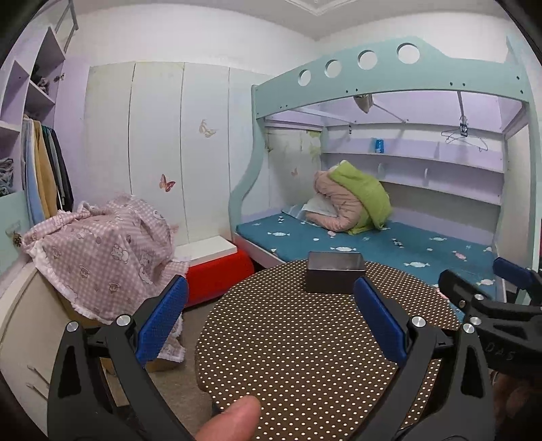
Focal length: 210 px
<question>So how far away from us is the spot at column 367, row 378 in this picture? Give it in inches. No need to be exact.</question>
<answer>9 in</answer>
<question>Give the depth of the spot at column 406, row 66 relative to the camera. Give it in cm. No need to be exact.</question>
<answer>59 cm</answer>
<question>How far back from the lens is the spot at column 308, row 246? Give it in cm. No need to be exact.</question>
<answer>137 cm</answer>
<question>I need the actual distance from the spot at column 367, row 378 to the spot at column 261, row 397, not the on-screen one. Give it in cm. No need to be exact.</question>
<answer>17 cm</answer>
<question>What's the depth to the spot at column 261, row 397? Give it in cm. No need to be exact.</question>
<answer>22 cm</answer>
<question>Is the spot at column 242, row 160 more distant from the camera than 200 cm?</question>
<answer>nope</answer>
